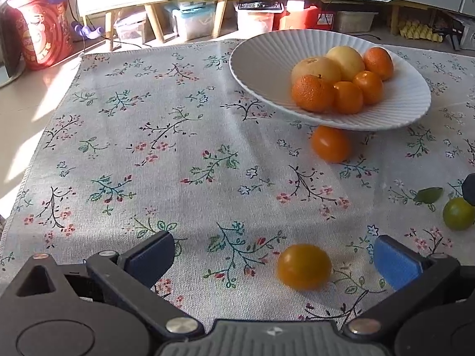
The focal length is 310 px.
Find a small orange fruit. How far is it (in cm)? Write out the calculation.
Pixel: (304, 265)
Edge pixels: (276, 267), (332, 267)
Apparent size = 332 - 276 = 56 px
True size ≈ 3.3 cm
Depth = focal length × true size / apparent size = 310 × 3.3 / 56 = 18.3 cm
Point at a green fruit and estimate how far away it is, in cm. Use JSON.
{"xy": [458, 213], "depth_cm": 20.7}
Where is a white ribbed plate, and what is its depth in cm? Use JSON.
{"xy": [259, 75], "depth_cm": 30.7}
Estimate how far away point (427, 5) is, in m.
1.24
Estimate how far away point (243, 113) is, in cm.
29.1
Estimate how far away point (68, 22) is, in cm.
102.5
